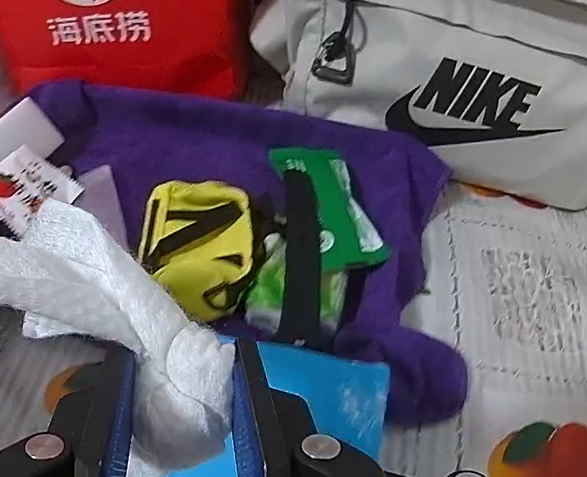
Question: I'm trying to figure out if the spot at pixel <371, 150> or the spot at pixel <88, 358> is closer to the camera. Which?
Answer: The spot at pixel <88, 358>.

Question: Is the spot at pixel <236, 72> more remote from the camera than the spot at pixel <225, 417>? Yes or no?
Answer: Yes.

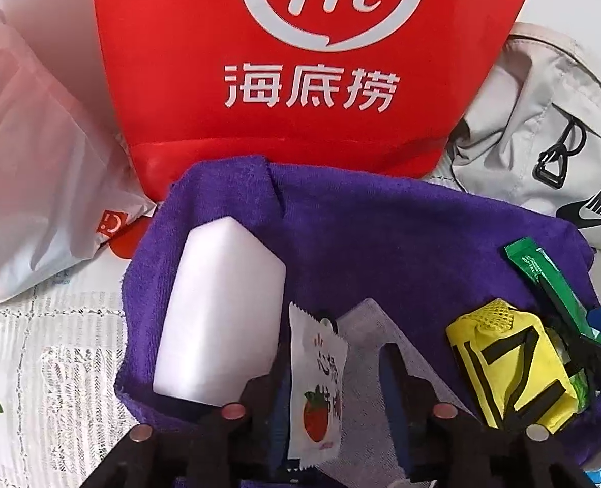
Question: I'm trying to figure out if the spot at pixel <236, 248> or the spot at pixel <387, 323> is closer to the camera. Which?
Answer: The spot at pixel <236, 248>.

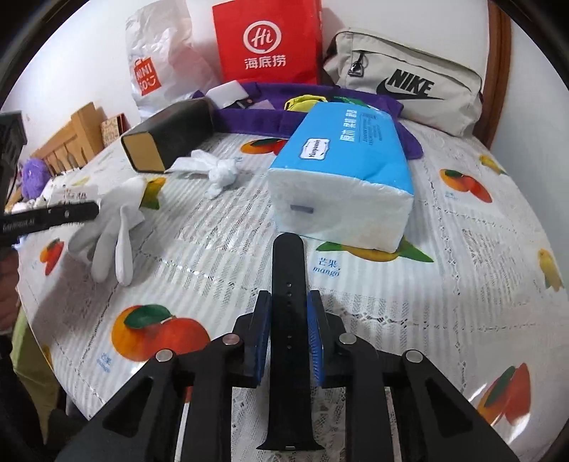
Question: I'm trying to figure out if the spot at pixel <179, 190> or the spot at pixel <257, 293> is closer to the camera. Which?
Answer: The spot at pixel <257, 293>.

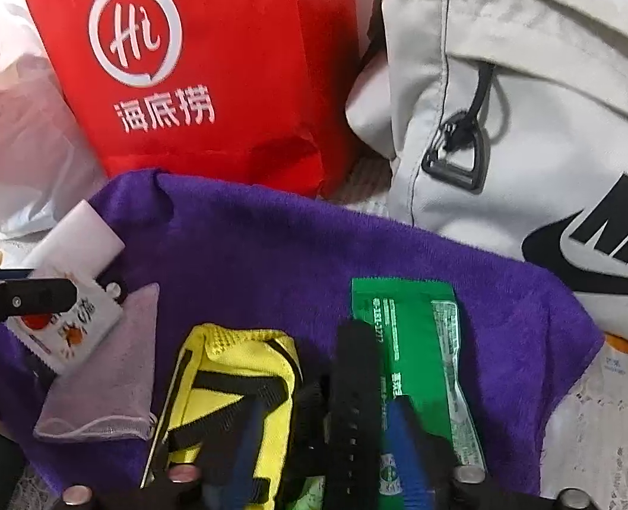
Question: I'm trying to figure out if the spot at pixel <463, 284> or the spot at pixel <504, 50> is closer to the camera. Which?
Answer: The spot at pixel <504, 50>.

